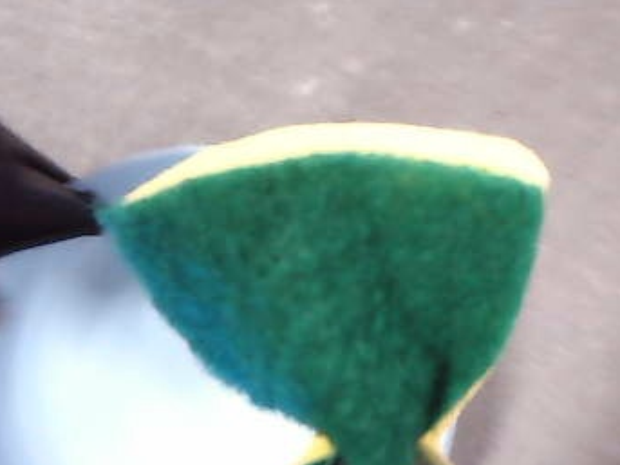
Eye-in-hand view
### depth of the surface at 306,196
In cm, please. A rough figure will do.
around 12 centimetres

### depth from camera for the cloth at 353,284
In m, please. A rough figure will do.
around 0.12 metres

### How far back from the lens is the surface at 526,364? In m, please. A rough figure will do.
around 0.42 metres

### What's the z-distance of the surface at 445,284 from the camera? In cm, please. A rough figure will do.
around 12 centimetres

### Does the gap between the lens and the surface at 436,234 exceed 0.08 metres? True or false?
true

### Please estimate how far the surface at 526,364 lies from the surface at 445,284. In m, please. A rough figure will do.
around 0.33 metres

